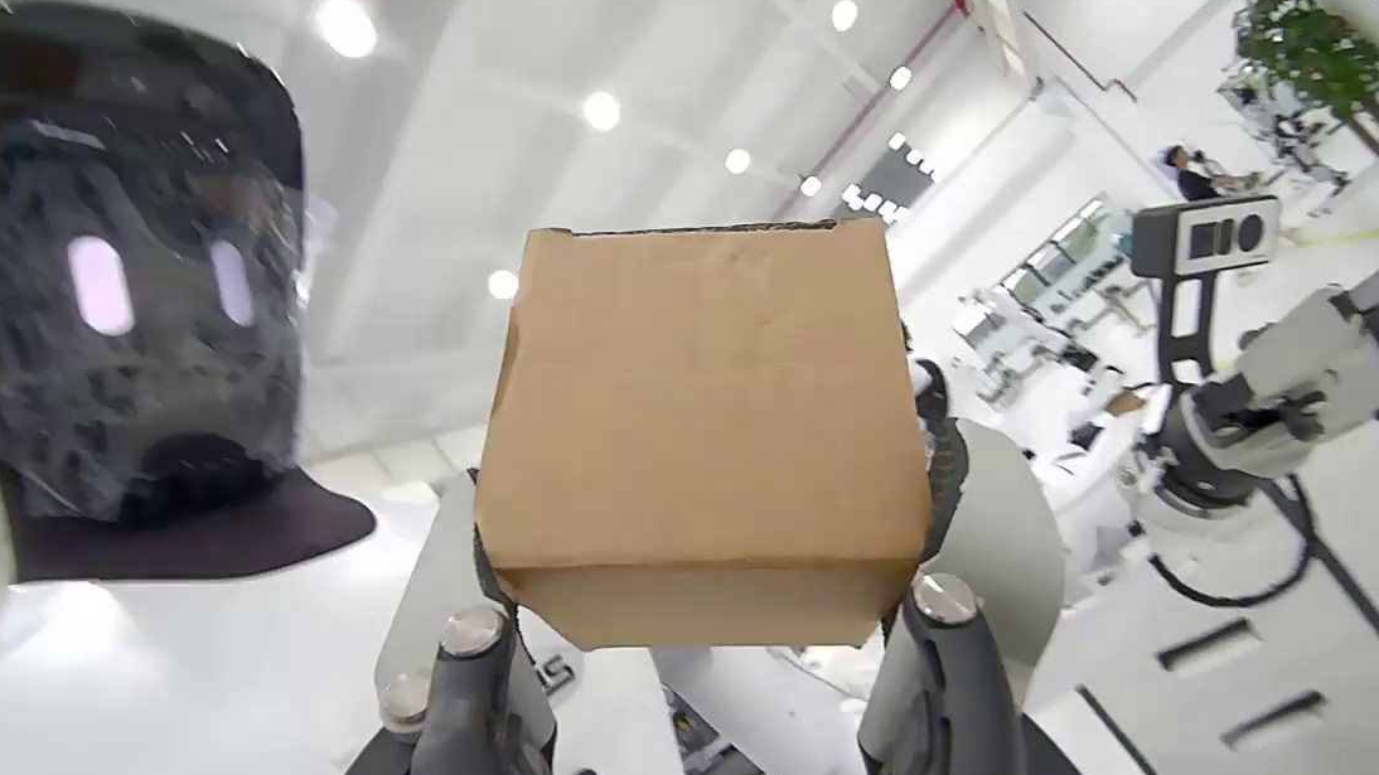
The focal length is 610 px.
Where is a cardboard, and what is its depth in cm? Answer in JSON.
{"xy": [703, 455], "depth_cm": 10.7}
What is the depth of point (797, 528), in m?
0.10
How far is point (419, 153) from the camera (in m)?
3.59
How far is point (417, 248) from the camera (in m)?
4.05
